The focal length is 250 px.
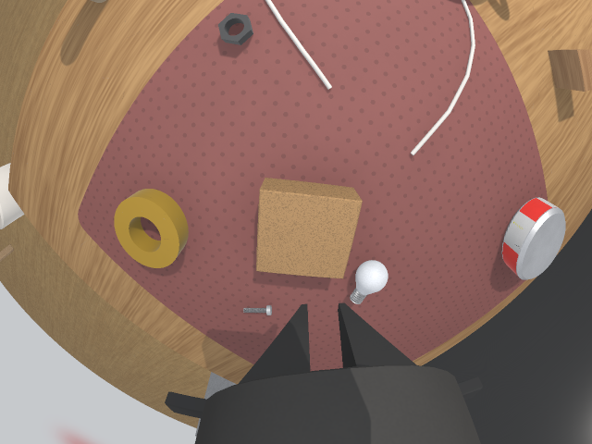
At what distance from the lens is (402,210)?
0.178 meters

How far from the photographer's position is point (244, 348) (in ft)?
0.838

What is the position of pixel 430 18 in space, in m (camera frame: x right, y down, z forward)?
(0.095, -0.144, 0.113)

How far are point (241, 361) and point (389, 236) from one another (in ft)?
0.762

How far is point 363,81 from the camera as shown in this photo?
0.139 metres

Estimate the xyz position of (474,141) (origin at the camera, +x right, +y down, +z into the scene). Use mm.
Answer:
(141, -63, 151)

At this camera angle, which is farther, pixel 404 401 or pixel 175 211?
pixel 175 211

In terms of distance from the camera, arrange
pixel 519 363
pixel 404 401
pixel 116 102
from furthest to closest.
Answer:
pixel 519 363 → pixel 116 102 → pixel 404 401

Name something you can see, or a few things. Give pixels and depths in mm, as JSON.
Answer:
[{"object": "box", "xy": [305, 228], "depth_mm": 154}, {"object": "nut", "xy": [232, 21], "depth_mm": 116}, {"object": "bulb", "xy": [369, 280], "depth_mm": 177}, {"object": "bolt", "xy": [265, 310], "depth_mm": 217}, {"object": "can", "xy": [534, 238], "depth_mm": 149}]

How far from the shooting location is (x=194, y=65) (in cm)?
13.3

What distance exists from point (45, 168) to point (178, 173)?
18.0 cm

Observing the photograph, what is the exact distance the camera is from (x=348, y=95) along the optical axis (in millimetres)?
143

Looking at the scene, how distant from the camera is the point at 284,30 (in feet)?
0.406

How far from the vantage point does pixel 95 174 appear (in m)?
0.165

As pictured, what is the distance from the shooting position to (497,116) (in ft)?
0.458

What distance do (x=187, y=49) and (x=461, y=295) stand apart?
33.9cm

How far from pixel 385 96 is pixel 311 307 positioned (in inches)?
7.44

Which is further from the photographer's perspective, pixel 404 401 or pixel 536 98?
pixel 536 98
